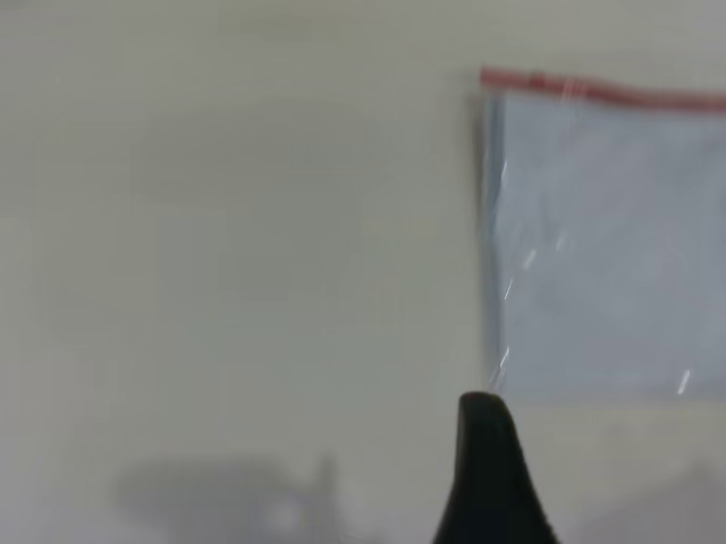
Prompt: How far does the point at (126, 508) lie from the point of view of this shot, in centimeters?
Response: 41.3cm.

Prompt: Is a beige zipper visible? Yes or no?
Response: No.

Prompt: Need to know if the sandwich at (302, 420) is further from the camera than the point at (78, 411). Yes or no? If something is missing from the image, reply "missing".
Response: missing

